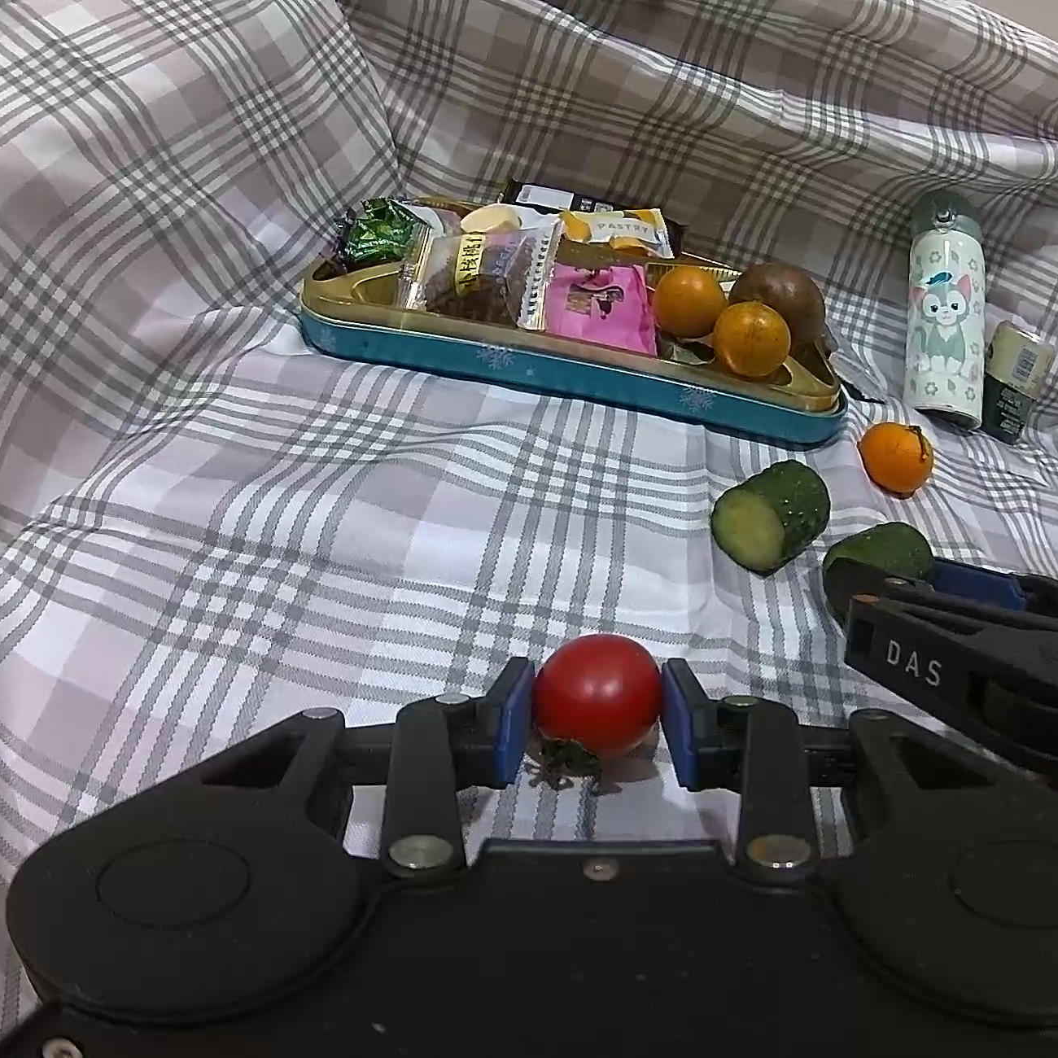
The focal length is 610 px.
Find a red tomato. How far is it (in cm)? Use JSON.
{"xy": [597, 688], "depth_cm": 13.7}
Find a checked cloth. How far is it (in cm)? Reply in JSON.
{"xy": [272, 530], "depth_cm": 18.8}
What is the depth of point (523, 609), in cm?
19.4
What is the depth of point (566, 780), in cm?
15.5
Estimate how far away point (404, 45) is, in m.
0.326
